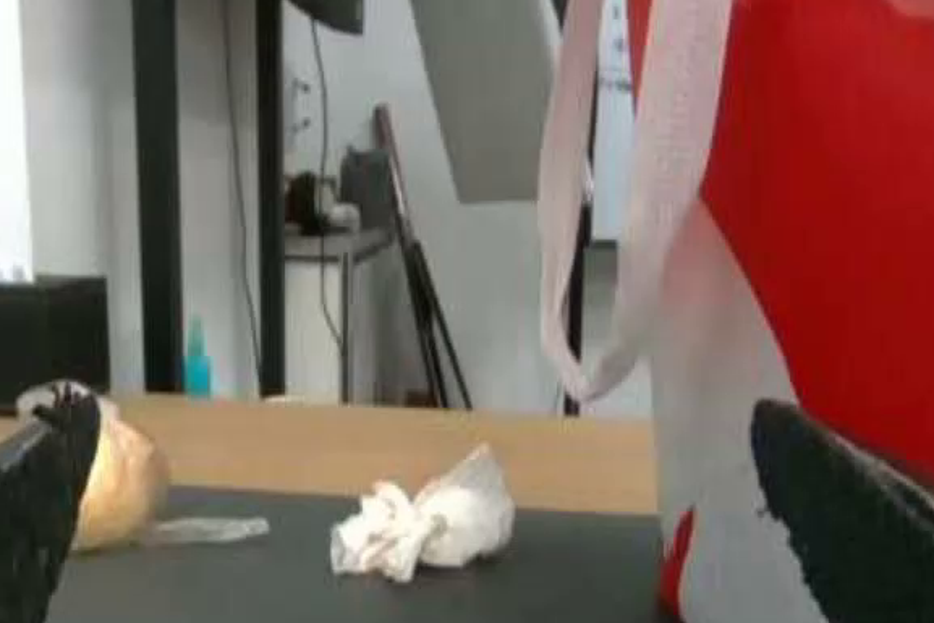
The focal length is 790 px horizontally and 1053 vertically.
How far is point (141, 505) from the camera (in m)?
0.489
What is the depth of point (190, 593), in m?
0.437
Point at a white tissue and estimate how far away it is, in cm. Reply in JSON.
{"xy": [457, 520], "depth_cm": 47.7}
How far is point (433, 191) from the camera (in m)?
2.942
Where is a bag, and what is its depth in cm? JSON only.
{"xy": [883, 220], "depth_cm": 18.6}
